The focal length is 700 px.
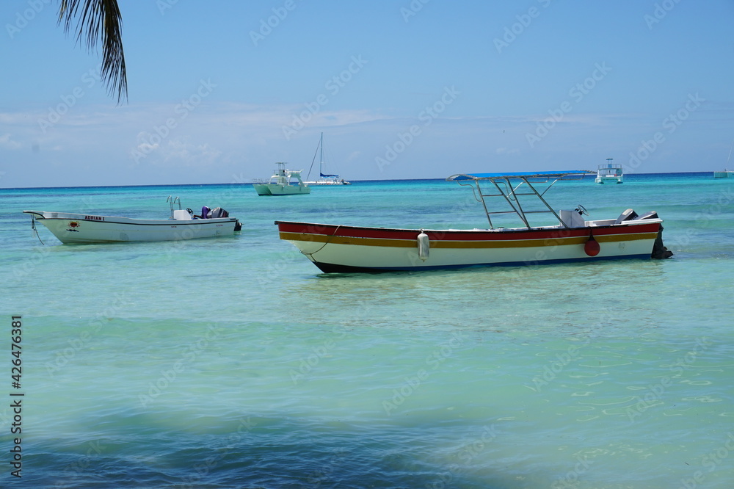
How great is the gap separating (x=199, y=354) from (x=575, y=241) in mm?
10172

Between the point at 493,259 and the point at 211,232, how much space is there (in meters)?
13.9

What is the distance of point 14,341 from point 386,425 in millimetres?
6014

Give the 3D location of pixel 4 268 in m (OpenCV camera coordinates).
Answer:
(-9.75, 0.64, 18.81)

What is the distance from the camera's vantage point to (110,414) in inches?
248

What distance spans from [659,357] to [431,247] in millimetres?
7578

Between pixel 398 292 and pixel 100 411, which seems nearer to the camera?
pixel 100 411

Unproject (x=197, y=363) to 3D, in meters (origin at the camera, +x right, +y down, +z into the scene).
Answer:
(-1.96, 1.38, 8.12)

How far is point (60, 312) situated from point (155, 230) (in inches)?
529

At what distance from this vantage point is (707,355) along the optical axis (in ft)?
25.9

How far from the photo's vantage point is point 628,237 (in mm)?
16578

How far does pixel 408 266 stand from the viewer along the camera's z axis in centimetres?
1534

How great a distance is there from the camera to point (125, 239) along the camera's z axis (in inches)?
971

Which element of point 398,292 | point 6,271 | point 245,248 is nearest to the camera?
point 398,292

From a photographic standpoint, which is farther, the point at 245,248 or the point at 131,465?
the point at 245,248

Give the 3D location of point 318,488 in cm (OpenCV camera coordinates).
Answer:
(-32, 161, 463)

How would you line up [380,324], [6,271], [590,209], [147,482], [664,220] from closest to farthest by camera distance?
[147,482] → [380,324] → [6,271] → [664,220] → [590,209]

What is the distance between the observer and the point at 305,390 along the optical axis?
6969 millimetres

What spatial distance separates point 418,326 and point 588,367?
2.98m

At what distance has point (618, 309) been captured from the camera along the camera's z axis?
11.0 m

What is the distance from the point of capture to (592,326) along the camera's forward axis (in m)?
9.73

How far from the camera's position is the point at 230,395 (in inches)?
269

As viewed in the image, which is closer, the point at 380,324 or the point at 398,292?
the point at 380,324
